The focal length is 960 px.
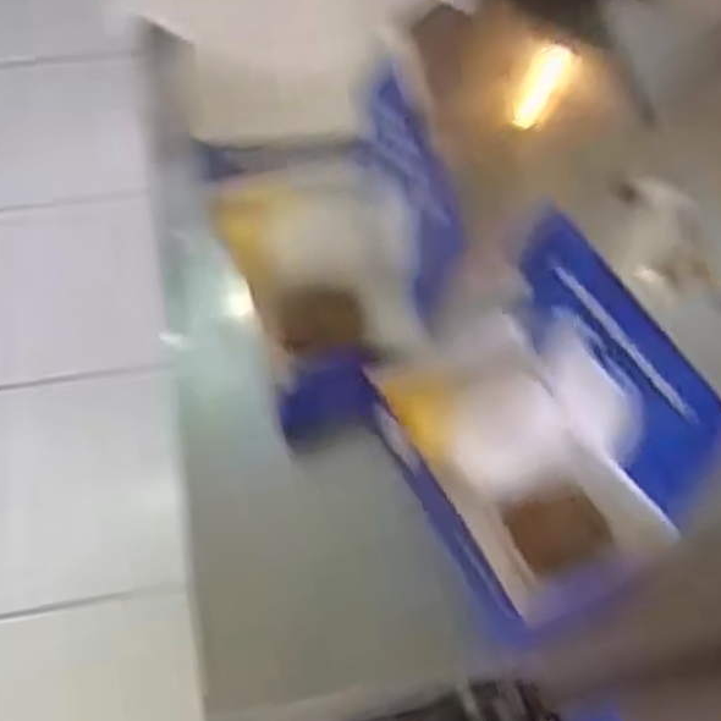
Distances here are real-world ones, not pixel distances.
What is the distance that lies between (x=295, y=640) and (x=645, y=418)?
0.293 meters

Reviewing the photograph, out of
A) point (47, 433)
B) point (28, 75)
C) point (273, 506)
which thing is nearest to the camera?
point (273, 506)

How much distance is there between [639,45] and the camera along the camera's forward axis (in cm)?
93.2

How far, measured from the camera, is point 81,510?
1907 mm

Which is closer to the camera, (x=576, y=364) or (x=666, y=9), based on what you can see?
(x=576, y=364)

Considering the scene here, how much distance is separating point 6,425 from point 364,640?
1321 millimetres

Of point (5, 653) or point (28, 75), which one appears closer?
point (5, 653)

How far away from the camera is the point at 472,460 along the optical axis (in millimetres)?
609

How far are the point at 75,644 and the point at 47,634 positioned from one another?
0.045m

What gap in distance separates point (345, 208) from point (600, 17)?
38.5 cm

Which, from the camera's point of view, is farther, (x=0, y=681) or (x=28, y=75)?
(x=28, y=75)

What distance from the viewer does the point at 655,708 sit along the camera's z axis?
652 mm

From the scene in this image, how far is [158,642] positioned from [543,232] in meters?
1.163

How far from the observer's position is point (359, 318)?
2.134 feet

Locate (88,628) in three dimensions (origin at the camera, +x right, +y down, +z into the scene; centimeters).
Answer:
(-42.2, 41.7, 148.8)

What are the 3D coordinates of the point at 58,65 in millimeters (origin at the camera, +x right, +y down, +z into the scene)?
(-680, -663, 2177)

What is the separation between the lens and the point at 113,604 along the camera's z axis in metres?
1.483

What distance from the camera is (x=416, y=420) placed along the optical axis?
609 mm

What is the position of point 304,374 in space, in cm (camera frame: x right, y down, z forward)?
(-3.9, 1.0, 66.8)

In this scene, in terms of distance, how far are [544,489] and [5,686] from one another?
1168 mm

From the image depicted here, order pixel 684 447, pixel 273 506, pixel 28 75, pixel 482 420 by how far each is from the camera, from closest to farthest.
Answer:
pixel 684 447 → pixel 482 420 → pixel 273 506 → pixel 28 75

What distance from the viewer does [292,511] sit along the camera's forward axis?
693 millimetres

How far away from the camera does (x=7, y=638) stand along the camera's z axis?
146.0 cm
